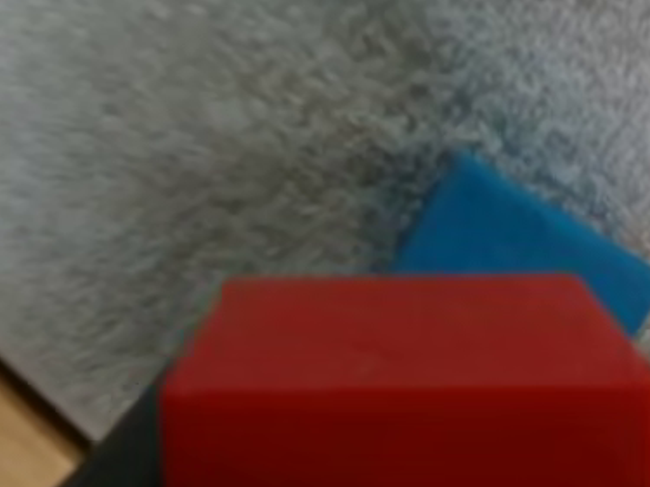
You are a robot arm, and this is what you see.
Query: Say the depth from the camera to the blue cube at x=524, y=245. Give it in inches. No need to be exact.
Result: 7
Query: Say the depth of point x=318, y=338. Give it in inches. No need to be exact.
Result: 4
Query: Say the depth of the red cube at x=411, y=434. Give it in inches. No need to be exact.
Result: 4
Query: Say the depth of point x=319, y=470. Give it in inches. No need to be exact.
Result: 4
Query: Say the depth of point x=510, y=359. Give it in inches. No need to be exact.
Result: 4
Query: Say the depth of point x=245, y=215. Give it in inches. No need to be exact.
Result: 9
